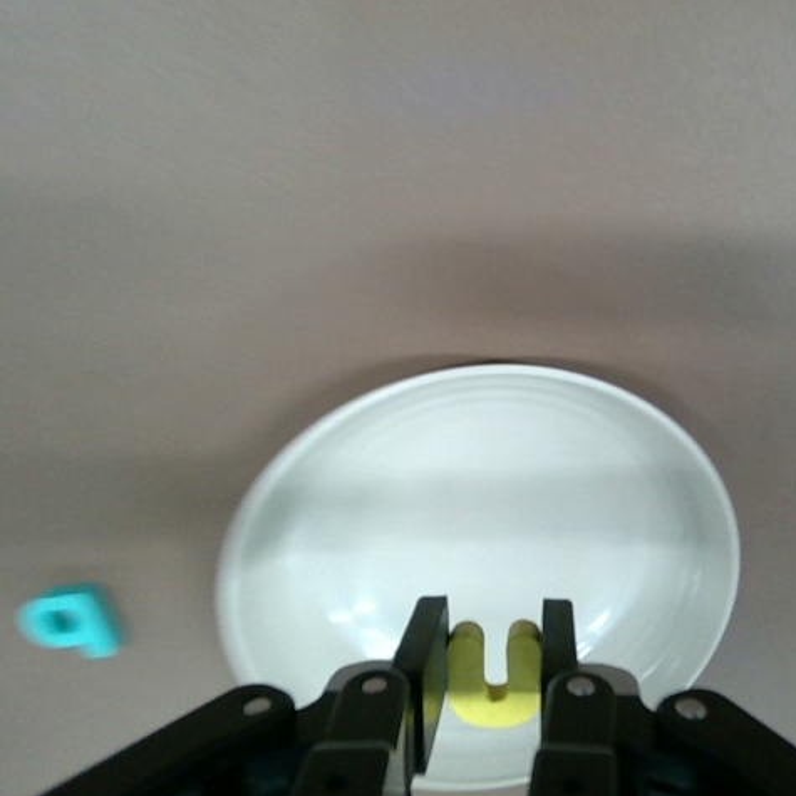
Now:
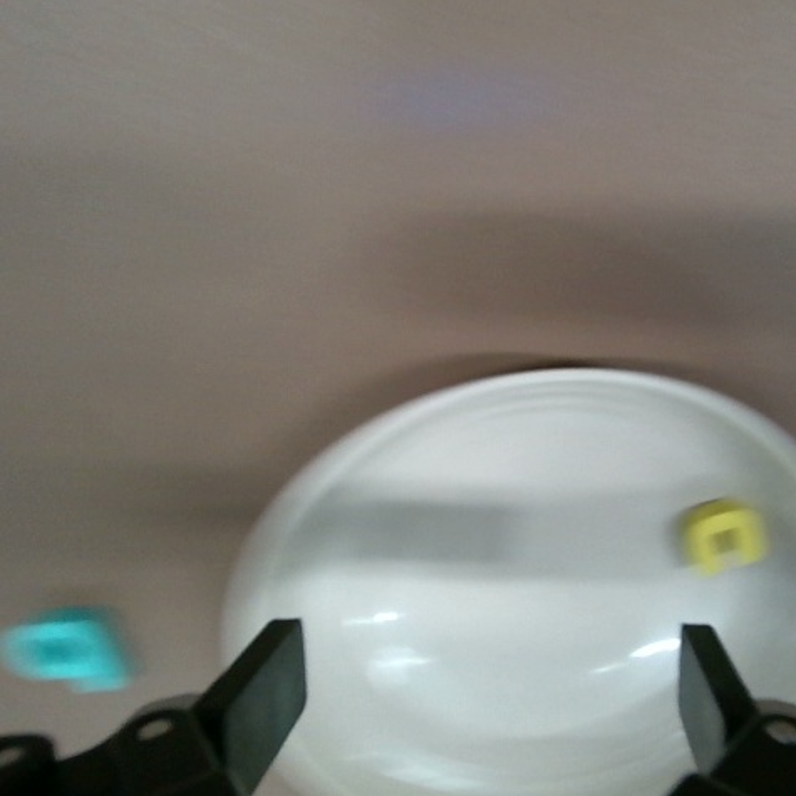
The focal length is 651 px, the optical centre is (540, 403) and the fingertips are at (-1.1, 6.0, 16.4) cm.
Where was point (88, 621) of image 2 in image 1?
[88, 596]
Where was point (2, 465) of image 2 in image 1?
[11, 459]
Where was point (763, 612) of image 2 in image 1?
[667, 588]
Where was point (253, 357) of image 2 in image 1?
[232, 360]
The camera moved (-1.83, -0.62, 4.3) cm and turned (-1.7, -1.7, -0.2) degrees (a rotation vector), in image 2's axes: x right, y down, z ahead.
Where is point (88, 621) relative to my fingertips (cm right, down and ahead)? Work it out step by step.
In image 1: (88, 596)
Lens distortion: small
Corrected for the turn = (88, 596) rotated by (1.7, 1.7, 0.2) degrees = (119, 570)
Parallax in y = 570 - 621 = -51 px
Pixels from centre = 570 - 403 = 167 px
Depth = (focal length · move down - pixels from centre · move ahead) / parallax = (651 · (-0.62) - 167 · 4.3) / (-51) = (-403.62 - 718.1) / (-51) = -1121.72 / (-51) = 22.0 cm
Right of the camera ≈ -15.5 cm
Down from the camera ≈ 7.5 cm
Offset = (right, down, depth) - fingertips = (-15.5, 7.5, 22.0) - (-1.1, 6.0, 16.4) = (-14.4, 1.5, 5.6) cm
Would closing now pinch that exact spot? no
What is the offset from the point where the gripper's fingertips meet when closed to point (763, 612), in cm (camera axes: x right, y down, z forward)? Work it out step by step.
In image 1: (667, 588)
Lens distortion: small
Corrected for the turn = (667, 588) rotated by (1.7, 1.7, 0.2) degrees = (685, 569)
Parallax in x = 685 - 763 = -78 px
Pixels from centre = 685 - 540 = 145 px
Depth = (focal length · move right - pixels from centre · move ahead) / parallax = (651 · (-1.83) - 145 · 4.3) / (-78) = (-1191.33 - 623.5) / (-78) = -1814.83 / (-78) = 23.3 cm
Right of the camera = (x - centre x) · depth / focal length = (763 - 540) · 23.3 / 651 = 8.0 cm
Down from the camera = (y - centre y) · depth / focal length = (612 - 403) · 23.3 / 651 = 7.5 cm
Offset = (right, down, depth) - fingertips = (8.0, 7.5, 23.3) - (-1.1, 6.0, 16.4) = (9.1, 1.5, 6.9) cm
Would closing now pinch that exact spot? no
